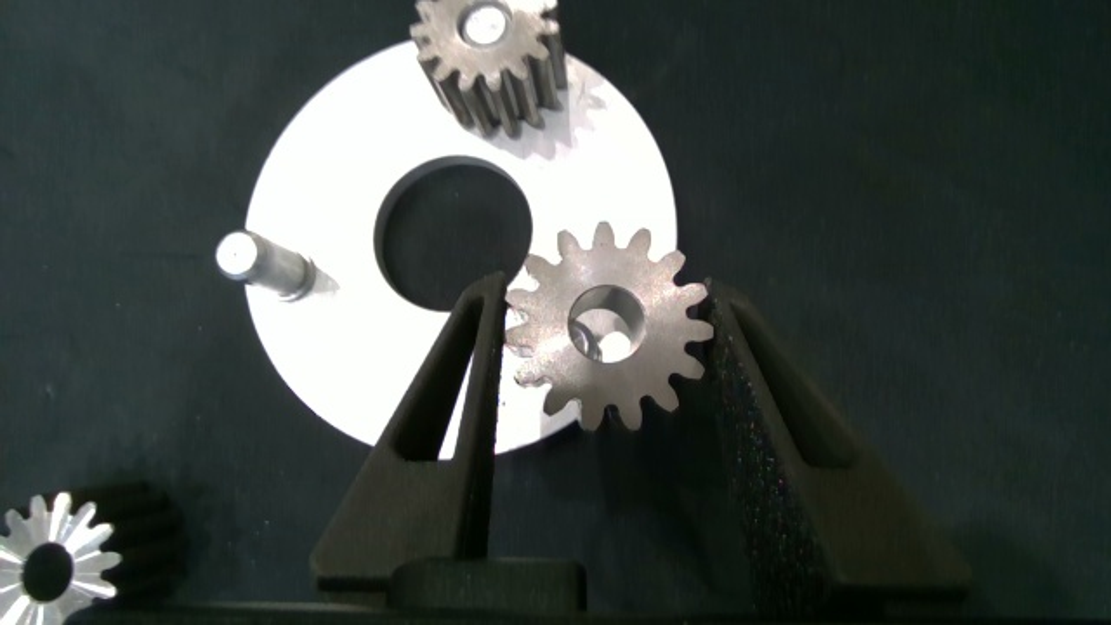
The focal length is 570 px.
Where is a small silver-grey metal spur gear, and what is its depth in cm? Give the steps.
Position in the image: (608, 294)
Endpoints: (610, 226), (610, 405)
Apparent size = 405 - 226 = 179 px
Real size: about 3.6 cm
Distance from the camera = focal length * real size / apparent size = 570 * 3.6 / 179 = 11.5 cm
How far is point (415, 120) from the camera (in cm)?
18.6
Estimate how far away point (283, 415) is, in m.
0.178
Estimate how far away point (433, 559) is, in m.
0.062
